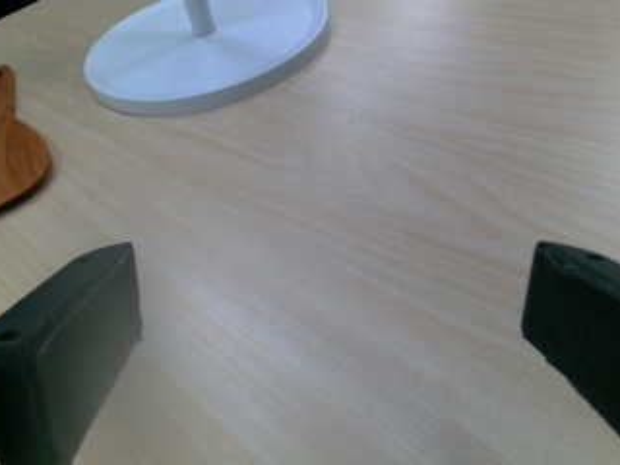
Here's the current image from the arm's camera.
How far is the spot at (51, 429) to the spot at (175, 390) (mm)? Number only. 104
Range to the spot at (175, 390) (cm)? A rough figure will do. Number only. 16
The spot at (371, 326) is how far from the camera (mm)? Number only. 164
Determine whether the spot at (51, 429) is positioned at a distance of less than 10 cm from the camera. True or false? true
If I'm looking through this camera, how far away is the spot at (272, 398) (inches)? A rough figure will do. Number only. 6
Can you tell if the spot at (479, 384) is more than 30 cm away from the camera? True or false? false
